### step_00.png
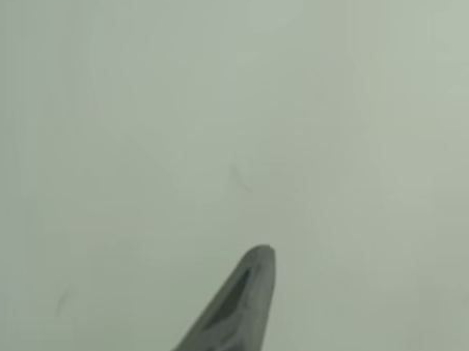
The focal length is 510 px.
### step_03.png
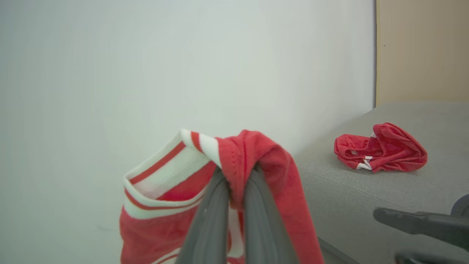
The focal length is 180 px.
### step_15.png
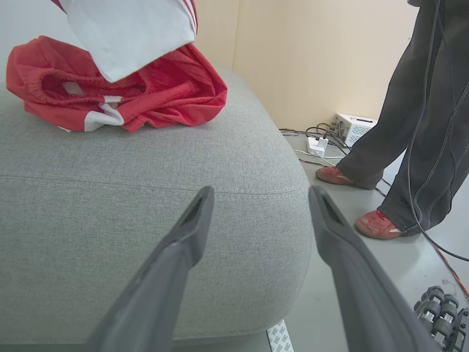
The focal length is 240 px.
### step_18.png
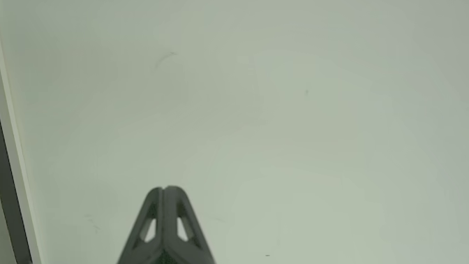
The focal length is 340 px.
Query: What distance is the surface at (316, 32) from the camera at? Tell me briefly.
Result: Approximately 51.7 centimeters.
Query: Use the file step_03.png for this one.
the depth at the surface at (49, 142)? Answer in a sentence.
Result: It's about 35.8 centimeters away.
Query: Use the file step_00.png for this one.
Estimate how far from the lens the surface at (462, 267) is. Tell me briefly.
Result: Somewhere near 65.3 centimeters.
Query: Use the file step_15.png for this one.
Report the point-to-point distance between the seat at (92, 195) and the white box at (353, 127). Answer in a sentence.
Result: That's roughly 144.9 centimeters.
